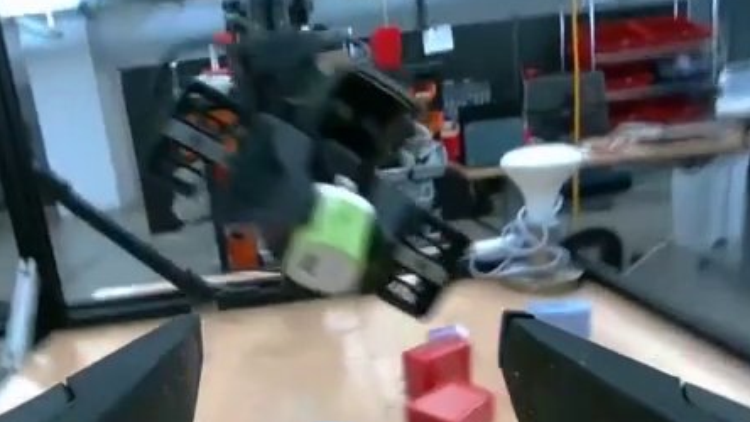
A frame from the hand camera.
(1) teleop check: sideways distance from claw to the red block at pixel (438, 360)? Give it in centimetres. Round it.
Solution: 11 centimeters to the right
(2) Would the hand remain short of the red block at pixel (438, 360) following a 50 centimeters forward move along its axis?
Solution: no
